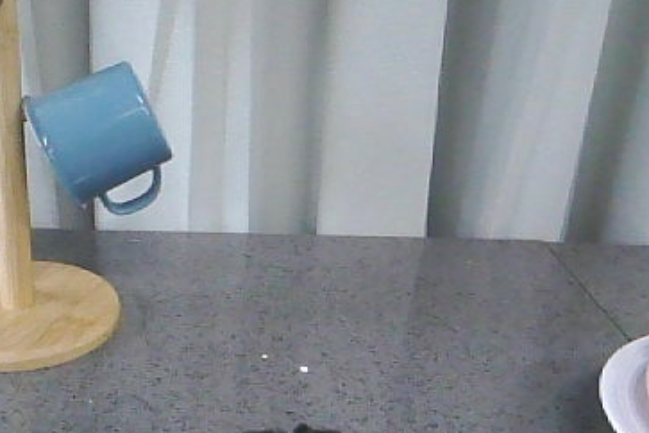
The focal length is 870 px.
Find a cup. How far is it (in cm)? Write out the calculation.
Position in the image: (97, 127)
Edge pixels: (53, 167), (155, 120)
Size in pixels = √((155 − 53)² + (167 − 120)²) = 112 px
Real size ≈ 6.5 cm
Depth = focal length × real size ÷ size in pixels = 870 × 6.5 ÷ 112 = 50.5 cm
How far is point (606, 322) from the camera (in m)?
0.643
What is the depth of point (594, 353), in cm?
60.4
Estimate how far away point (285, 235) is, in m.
0.745
